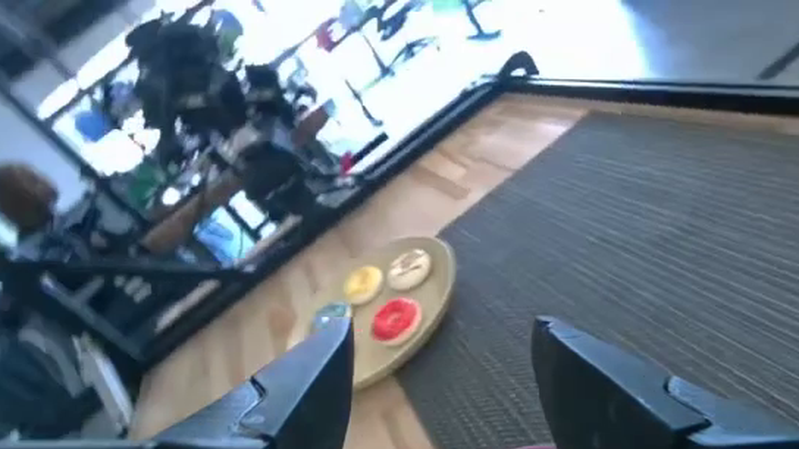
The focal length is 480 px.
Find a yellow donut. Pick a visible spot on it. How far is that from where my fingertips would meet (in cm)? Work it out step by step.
Where the fingertips would meet: at (454, 346), depth: about 10.9 cm
Yellow donut: at (366, 279), depth: about 52.5 cm
Forward = object depth - fingertip depth = 52.5 - 10.9 = 41.6 cm
Right of the fingertips: about -5.6 cm
Down from the fingertips: about -0.3 cm
Total distance = sqrt(forward^2 + right^2 + down^2) = sqrt(41.6^2 + (-5.6)^2 + (-0.3)^2) = 42.0 cm
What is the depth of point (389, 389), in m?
0.405
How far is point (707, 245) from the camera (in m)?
0.329
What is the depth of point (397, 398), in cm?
39.1
